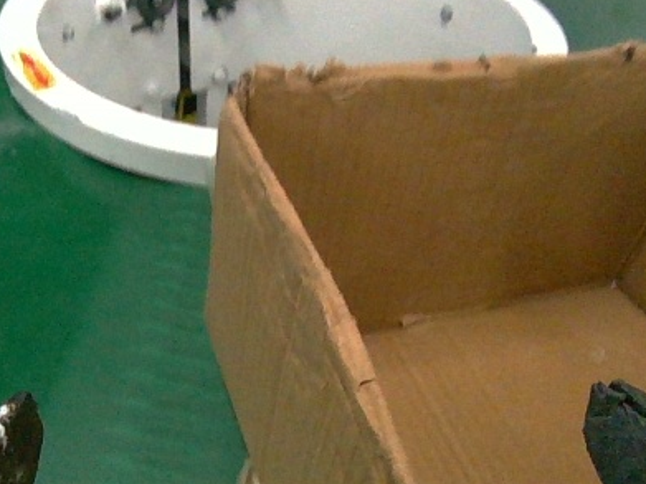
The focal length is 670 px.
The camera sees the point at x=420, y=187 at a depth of 15.3 in.
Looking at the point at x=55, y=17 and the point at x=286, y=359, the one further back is the point at x=55, y=17.
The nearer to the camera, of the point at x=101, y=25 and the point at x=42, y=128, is the point at x=42, y=128.
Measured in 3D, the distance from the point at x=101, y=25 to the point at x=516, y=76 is 24.7 in.
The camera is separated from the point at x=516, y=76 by 14.3 in.
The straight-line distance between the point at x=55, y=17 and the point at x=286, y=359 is 25.1 in.
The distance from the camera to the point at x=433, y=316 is 18.6 in.
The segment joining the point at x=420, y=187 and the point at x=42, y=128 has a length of 14.9 in.
